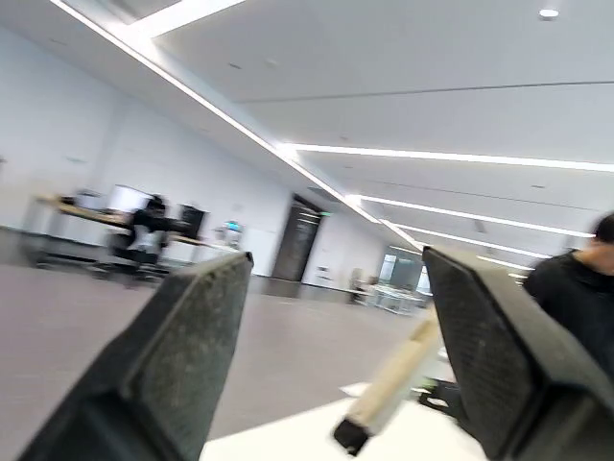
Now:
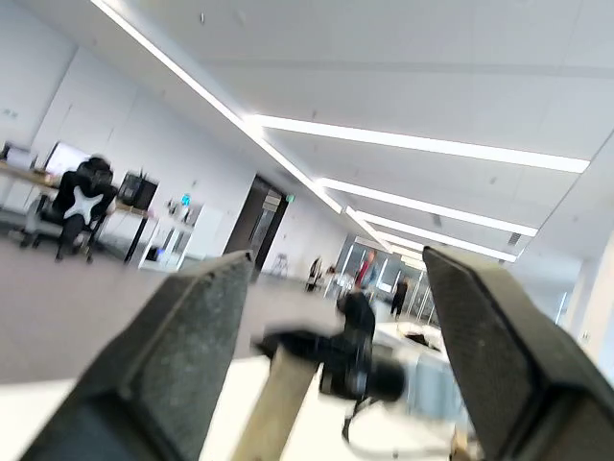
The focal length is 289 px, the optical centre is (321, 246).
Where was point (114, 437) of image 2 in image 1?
on the gripper
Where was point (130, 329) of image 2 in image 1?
on the gripper
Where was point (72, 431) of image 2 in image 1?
on the gripper
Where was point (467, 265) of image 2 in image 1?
on the gripper
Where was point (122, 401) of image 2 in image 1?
on the gripper
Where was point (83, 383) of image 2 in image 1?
on the gripper
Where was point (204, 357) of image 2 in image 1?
on the gripper
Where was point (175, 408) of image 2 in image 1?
on the gripper
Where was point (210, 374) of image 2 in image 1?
on the gripper
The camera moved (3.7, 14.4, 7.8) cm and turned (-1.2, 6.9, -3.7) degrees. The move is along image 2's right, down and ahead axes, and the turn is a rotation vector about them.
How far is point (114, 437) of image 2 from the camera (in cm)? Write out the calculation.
Match in image 1: it moves with the camera, so can't triangulate
Depth ≈ 4.9 cm
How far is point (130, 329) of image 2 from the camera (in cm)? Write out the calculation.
Match in image 1: it moves with the camera, so can't triangulate
Depth ≈ 6.0 cm
